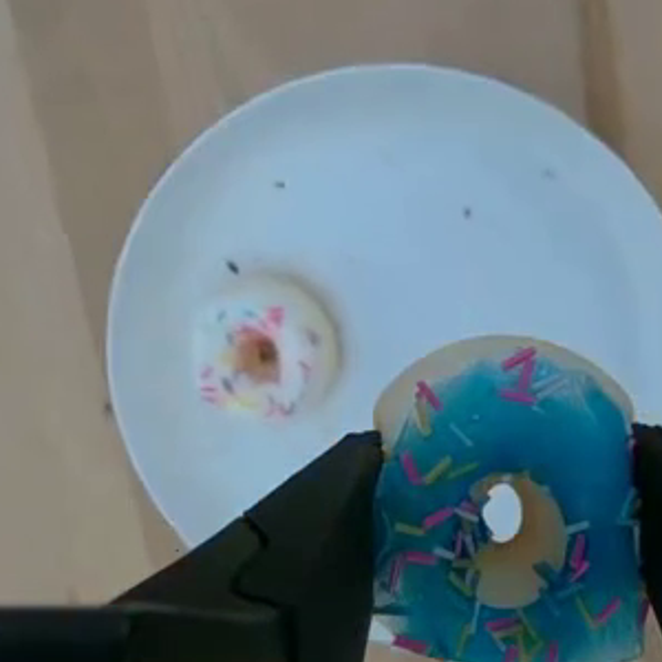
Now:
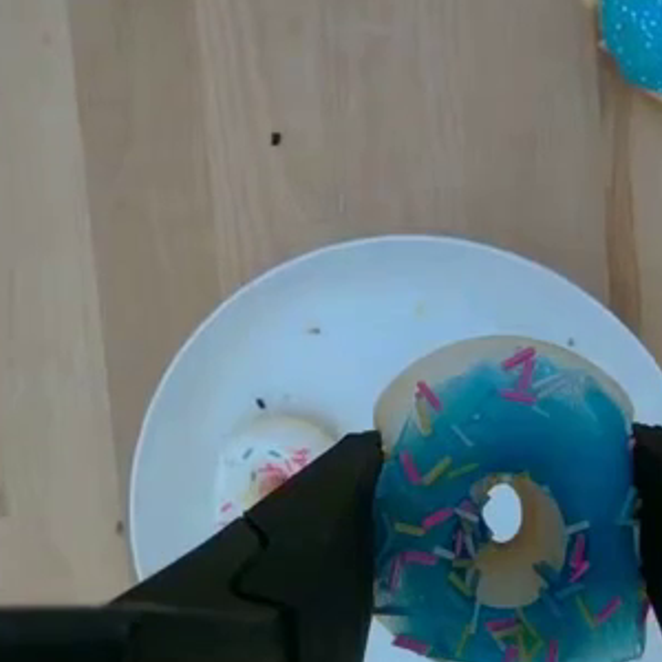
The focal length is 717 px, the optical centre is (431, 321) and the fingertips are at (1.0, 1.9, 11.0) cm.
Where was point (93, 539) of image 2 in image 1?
[83, 424]
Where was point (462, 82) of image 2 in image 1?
out of view
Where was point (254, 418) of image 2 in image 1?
[226, 280]
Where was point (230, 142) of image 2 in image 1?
out of view
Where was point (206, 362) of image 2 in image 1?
[167, 225]
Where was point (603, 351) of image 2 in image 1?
[589, 188]
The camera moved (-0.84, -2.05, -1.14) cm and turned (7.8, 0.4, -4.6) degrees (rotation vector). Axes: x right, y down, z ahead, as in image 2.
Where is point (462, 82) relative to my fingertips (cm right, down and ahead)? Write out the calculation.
In image 1: out of view, so can't triangulate
Estimated depth ~ 24.8 cm
Right of the camera = (x - centre x) * depth / focal length = (462 - 431) * 24.8 / 717 = 1.1 cm
Down from the camera = (y - centre y) * depth / focal length = (82 - 321) * 24.8 / 717 = -8.3 cm
Offset = (right, down, depth) - fingertips = (1.1, -8.3, 24.8) - (1.0, 1.9, 11.0) = (0.1, -10.2, 13.8) cm
Is that point where the fingertips would close? no
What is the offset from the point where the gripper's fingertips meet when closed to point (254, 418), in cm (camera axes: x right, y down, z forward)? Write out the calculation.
In image 1: (226, 280)
Lens distortion: small
Without the rotation = (226, 280) rotated by (-7.8, -0.4, 4.6) degrees = (221, 361)
Shift in y = 361 - 418 = -57 px
Pixels from centre = 361 - 321 = 40 px
Depth = (focal length * move down - pixels from centre * move ahead) / shift = (717 * (-2.05) - 40 * (-1.14)) / (-57) = (-1469.85 - (-45.6)) / (-57) = -1424.25 / (-57) = 25.0 cm
Right of the camera = (x - centre x) * depth / focal length = (254 - 431) * 25.0 / 717 = -6.2 cm
Down from the camera = (y - centre y) * depth / focal length = (418 - 321) * 25.0 / 717 = 3.4 cm
Offset = (right, down, depth) - fingertips = (-6.2, 3.4, 25.0) - (1.0, 1.9, 11.0) = (-7.2, 1.5, 14.0) cm
Is that point where the fingertips would close? no
